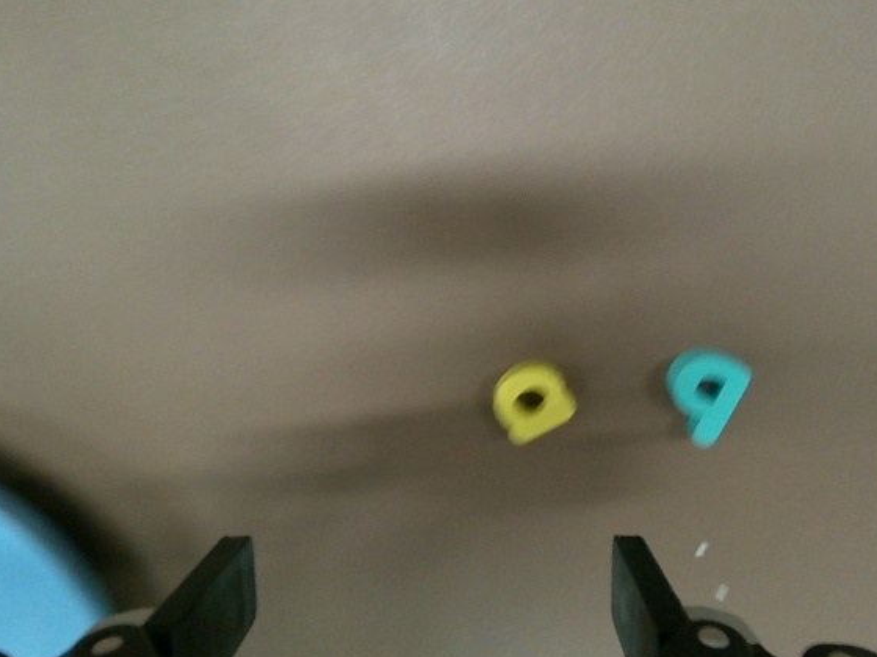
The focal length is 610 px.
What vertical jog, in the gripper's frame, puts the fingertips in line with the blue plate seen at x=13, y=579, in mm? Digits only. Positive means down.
42
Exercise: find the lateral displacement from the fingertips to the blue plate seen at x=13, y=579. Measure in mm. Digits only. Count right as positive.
-164
